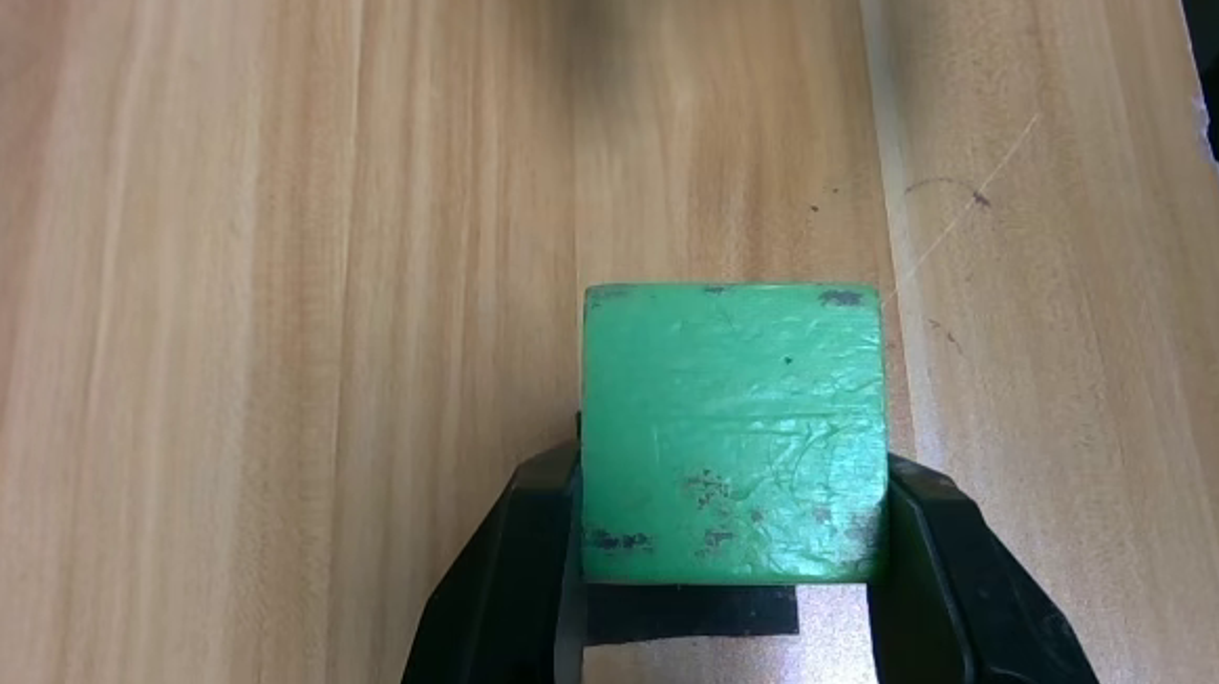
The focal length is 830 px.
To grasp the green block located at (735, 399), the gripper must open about 39 mm.
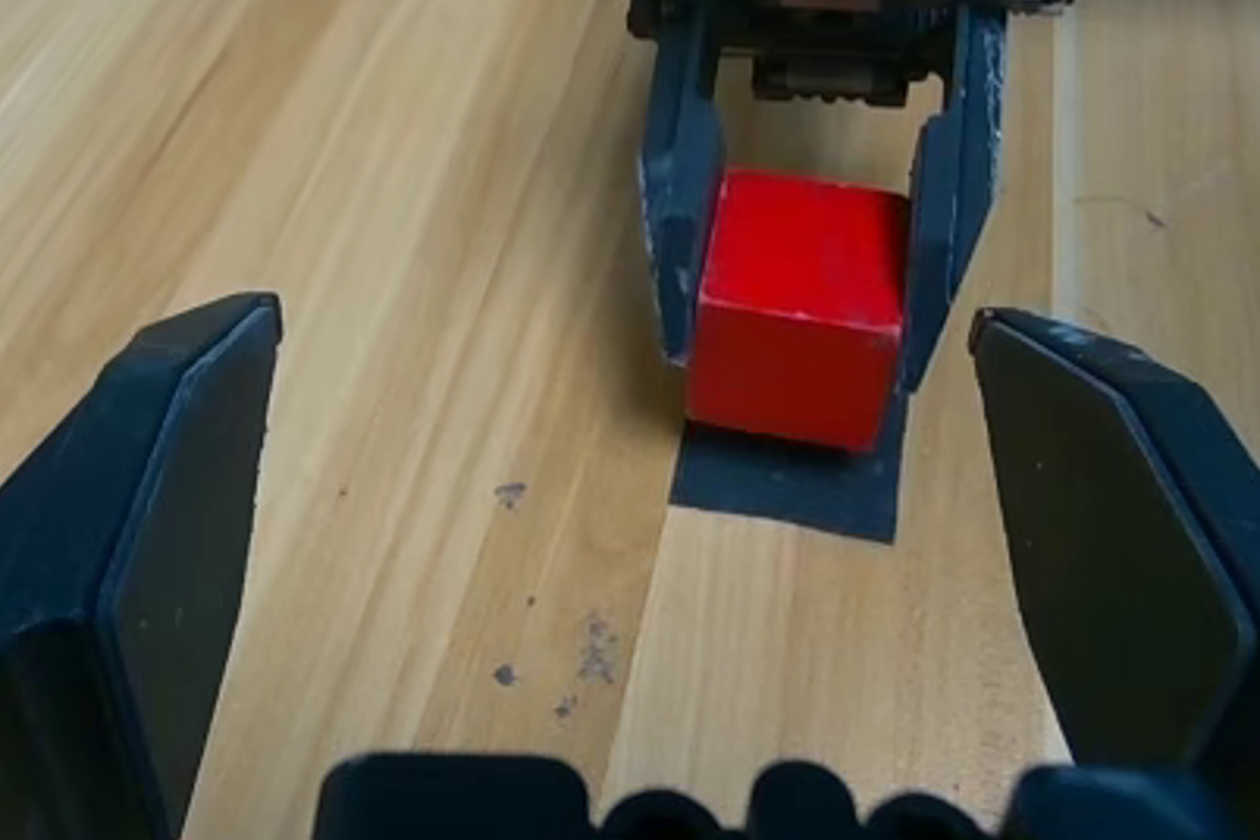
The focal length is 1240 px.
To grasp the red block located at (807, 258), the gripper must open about 39 mm.
